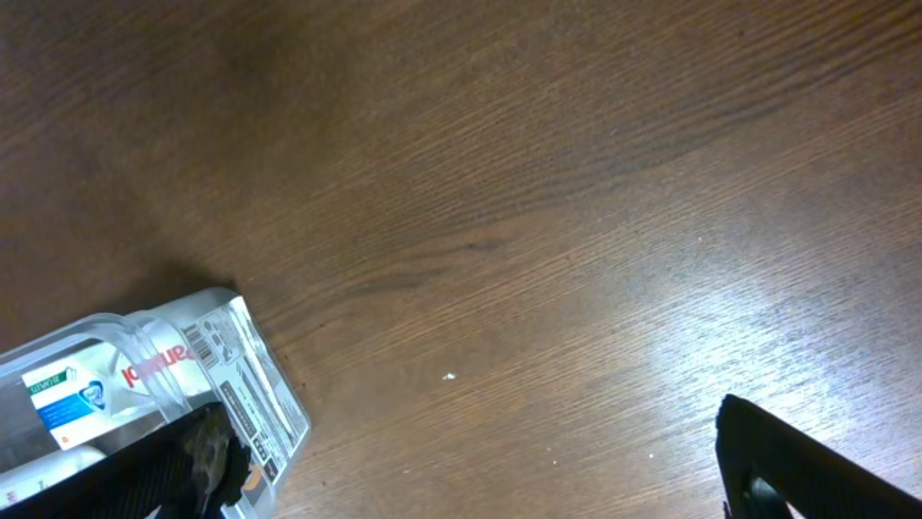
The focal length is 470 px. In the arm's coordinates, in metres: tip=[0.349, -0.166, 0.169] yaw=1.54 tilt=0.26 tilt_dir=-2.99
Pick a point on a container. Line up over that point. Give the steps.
Container: pixel (117, 374)
Spot straight below the gripper: (472, 264)
Error right in the picture ≈ -0.198 m
Error up in the picture ≈ -0.061 m
Picture right, in the arm's axes = (cos(yaw), sin(yaw)) = (cos(1.54), sin(1.54)) = (0.031, 1.000)
Picture up, in the arm's axes = (-sin(yaw), cos(yaw)) = (-1.000, 0.031)
Move = error right × picture right + error up × picture up = -0.198 × (0.031, 1.000) + (-0.061) × (-1.000, 0.031) = (0.055, -0.200) m
Target = tip + move = (0.349, -0.166) + (0.055, -0.200) = (0.404, -0.366) m
Length of the move = √(0.055² + (-0.200)²) = 0.207 m
Lined up before moving (within 0.02 m)? 0.207 ≥ 0.02, so no
